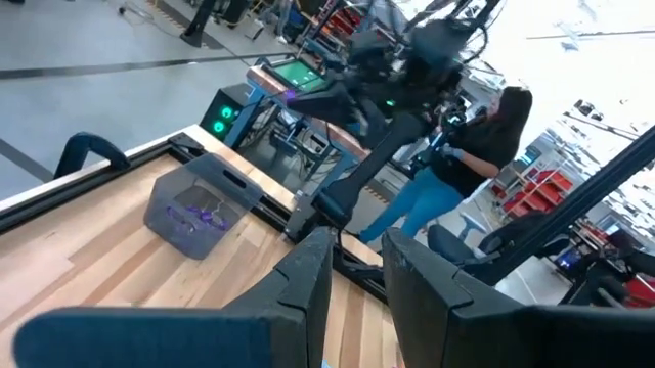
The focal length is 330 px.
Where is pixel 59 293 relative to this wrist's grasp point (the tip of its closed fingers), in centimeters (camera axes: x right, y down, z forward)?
(-33.3, 11.0, 28.4)

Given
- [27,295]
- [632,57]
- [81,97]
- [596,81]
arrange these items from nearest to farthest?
[27,295] → [81,97] → [632,57] → [596,81]

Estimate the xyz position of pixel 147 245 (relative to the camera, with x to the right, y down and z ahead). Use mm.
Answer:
(-285, 93, 517)

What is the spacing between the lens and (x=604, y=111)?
4.13 metres

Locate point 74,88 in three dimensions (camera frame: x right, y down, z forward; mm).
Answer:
(-1598, -615, 2054)

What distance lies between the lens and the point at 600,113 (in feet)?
13.60

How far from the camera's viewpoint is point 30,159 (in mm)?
1507

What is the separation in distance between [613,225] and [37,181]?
5.45 metres

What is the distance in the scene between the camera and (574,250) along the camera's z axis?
4.46 meters

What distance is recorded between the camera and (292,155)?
9.425 feet

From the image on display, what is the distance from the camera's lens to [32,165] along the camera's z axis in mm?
1497

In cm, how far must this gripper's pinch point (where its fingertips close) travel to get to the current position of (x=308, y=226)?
64.6

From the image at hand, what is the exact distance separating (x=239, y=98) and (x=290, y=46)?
3.32 m

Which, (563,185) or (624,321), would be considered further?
(563,185)

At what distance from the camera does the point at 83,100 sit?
2027mm

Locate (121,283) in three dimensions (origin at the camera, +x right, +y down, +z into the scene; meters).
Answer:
(-0.283, 0.132, 0.447)

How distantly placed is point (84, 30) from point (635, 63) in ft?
17.89

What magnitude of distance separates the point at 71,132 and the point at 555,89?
5111 mm

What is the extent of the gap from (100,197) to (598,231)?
5.31 m

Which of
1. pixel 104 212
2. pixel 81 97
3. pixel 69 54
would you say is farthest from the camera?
pixel 69 54

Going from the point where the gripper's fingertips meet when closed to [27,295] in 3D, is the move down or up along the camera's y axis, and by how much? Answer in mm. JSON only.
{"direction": "down", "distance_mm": 105}

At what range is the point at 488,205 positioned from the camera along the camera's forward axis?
4958mm

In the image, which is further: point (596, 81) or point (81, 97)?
point (596, 81)

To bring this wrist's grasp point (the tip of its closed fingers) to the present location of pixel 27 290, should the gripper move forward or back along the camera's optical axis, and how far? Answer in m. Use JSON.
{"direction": "forward", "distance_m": 0.267}

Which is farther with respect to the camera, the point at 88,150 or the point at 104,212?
the point at 88,150

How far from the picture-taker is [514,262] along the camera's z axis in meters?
0.70

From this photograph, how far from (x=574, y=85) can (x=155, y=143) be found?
5.06 metres
